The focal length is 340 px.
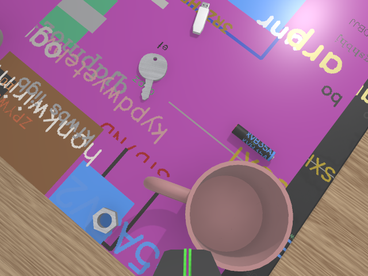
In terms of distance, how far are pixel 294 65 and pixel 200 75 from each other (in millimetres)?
95

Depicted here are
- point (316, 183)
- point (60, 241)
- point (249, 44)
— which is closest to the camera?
point (316, 183)

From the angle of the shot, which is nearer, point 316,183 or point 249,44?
point 316,183

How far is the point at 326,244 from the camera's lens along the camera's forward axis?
0.931 m

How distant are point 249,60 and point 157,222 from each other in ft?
0.590

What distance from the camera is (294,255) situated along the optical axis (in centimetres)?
92.5

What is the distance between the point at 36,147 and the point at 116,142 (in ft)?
0.242

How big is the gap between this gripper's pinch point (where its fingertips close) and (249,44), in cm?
27.1

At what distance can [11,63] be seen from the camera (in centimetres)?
33.5

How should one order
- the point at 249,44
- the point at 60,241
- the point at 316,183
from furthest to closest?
1. the point at 60,241
2. the point at 249,44
3. the point at 316,183

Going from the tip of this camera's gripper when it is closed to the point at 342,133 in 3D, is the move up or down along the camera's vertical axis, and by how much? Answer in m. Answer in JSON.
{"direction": "up", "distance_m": 0.043}

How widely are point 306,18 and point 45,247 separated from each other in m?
0.878

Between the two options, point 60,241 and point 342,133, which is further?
point 60,241

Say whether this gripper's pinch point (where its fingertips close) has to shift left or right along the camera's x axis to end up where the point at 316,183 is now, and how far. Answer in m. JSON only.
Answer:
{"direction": "right", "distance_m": 0.123}

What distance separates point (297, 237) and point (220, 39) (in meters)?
0.758

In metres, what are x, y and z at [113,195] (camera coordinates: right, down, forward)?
(-0.064, 0.052, 0.309)

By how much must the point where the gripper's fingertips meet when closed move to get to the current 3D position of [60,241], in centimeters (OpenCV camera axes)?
(-33.8, 24.4, 82.3)

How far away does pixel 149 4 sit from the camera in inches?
13.72

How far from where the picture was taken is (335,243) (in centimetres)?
93.1

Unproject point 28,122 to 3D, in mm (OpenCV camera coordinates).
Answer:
(-146, -14, 323)

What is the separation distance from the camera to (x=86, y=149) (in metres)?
0.318

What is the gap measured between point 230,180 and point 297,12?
0.189 meters

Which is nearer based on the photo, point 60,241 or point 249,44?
point 249,44

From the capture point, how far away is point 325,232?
93.7 centimetres

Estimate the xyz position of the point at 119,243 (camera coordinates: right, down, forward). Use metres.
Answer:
(-0.056, 0.093, 0.301)

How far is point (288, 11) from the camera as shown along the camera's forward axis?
347 millimetres

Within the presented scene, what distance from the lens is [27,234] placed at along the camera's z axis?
940 mm
